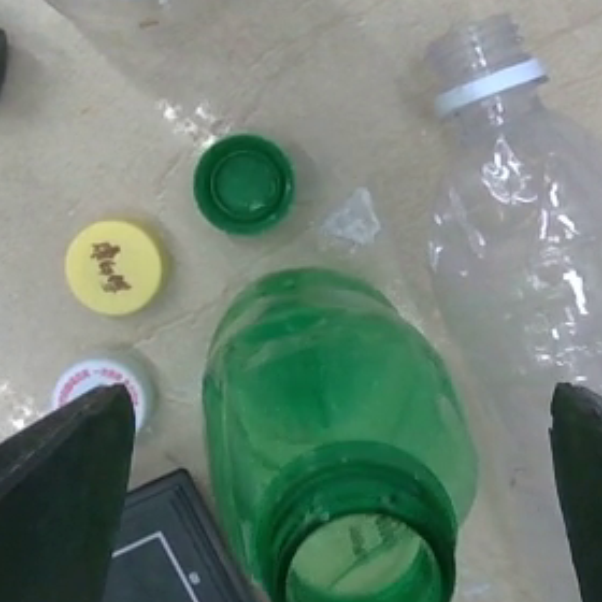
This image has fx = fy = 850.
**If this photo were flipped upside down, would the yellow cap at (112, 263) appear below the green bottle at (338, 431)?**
Yes.

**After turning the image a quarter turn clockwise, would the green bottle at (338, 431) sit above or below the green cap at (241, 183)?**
Below.

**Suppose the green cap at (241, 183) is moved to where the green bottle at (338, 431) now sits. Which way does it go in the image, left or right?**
Right.

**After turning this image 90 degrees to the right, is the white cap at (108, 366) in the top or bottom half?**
Top.

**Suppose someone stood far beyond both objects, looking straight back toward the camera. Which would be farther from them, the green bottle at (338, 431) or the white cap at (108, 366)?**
The green bottle.

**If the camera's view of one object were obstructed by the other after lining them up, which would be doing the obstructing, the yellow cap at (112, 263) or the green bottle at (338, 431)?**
The green bottle.

